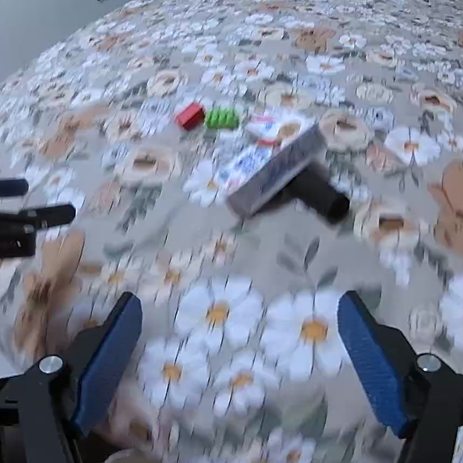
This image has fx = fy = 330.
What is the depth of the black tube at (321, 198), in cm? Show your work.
Physical size ≈ 6.6 cm
Edges: (296, 176), (343, 218)
Size in pixels = √((343 − 296)² + (218 − 176)²) = 63 px
Distance from the camera = focal length × physical size / size in pixels = 330 × 6.6 / 63 = 34.6 cm
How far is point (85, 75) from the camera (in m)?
0.697
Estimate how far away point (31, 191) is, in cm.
42.2
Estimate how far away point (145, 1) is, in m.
1.170
